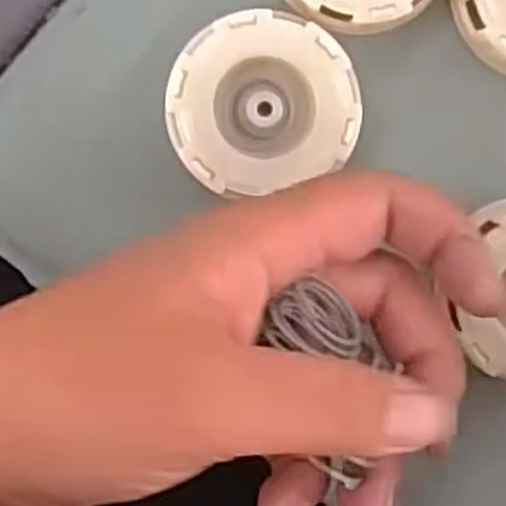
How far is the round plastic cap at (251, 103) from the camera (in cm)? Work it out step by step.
Edge pixels: (163, 103), (361, 103)
Physical size: about 6.5 cm
Apparent size = 361 - 163 = 198 px
Focal length: about 870 px
Depth = focal length * physical size / apparent size = 870 * 6.5 / 198 = 28.6 cm
